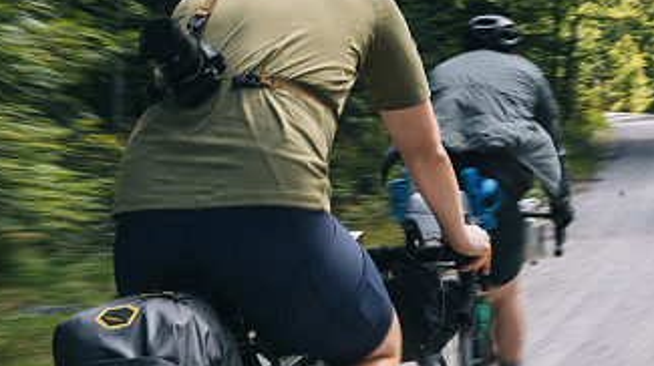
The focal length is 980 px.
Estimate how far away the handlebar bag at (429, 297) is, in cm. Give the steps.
Opposite edges: (414, 247), (414, 360)
True span ≈ 27.9 cm
Span in the image = 360 - 247 = 113 px
Depth = focal length * true span / span in the image = 980 * 27.9 / 113 = 242.0 cm
